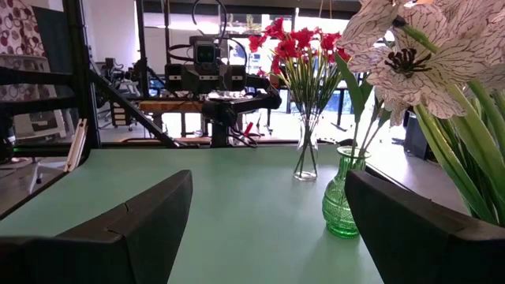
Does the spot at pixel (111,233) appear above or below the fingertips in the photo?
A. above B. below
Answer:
B
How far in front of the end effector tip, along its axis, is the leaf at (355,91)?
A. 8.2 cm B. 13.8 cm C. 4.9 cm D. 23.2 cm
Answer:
D
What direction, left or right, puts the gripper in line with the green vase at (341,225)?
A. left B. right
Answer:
B
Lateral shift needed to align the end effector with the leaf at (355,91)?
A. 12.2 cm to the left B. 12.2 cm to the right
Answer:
B
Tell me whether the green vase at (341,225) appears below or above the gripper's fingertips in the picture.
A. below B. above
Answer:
A
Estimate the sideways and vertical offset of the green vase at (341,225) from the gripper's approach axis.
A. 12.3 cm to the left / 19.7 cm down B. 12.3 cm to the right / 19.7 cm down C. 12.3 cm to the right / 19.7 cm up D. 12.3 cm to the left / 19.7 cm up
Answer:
B
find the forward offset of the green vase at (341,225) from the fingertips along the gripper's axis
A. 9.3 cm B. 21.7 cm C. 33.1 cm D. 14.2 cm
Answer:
B
